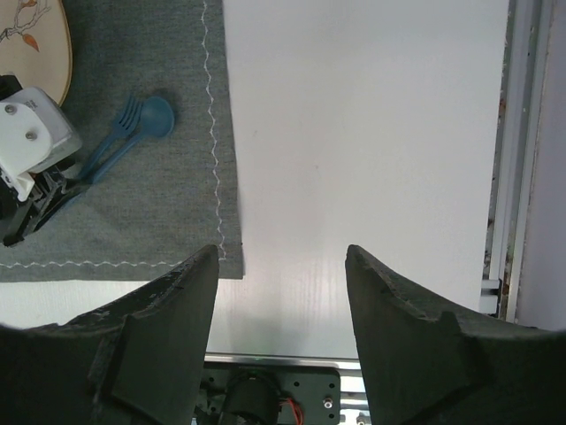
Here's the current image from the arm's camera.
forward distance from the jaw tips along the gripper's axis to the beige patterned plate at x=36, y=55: 0.269 metres
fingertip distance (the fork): 0.297 metres
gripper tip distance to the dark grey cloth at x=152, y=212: 0.278 metres
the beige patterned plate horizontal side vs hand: left
